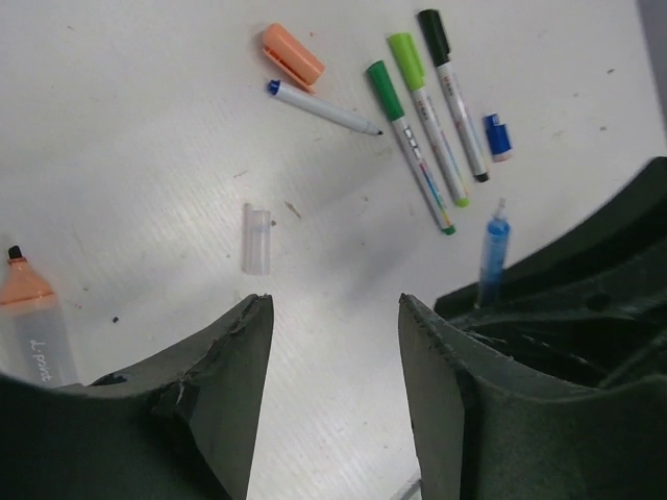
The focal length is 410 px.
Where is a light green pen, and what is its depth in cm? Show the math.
Position in the image: (401, 42)
Edge pixels: (398, 34), (465, 206)
Span in the image = sqrt((465 - 398)**2 + (206 - 34)**2) = 185 px
Physical span ~ 13.8 cm
Depth = focal length * physical span / span in the image = 410 * 13.8 / 185 = 30.6 cm
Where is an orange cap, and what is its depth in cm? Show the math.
Position in the image: (283, 49)
Edge pixels: (265, 32), (316, 79)
Span in the image = sqrt((316 - 265)**2 + (79 - 32)**2) = 69 px
Physical span ~ 3.9 cm
Depth = focal length * physical span / span in the image = 410 * 3.9 / 69 = 23.2 cm
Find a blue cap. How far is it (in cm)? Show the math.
Position in the image: (496, 132)
Edge pixels: (492, 114), (502, 153)
Span in the image = sqrt((502 - 492)**2 + (153 - 114)**2) = 40 px
Physical span ~ 3.4 cm
Depth = focal length * physical span / span in the image = 410 * 3.4 / 40 = 34.9 cm
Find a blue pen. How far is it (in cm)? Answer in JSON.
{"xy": [496, 239], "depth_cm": 16.2}
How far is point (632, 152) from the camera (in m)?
0.46
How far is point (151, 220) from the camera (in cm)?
22.7
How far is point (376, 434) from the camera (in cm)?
30.6
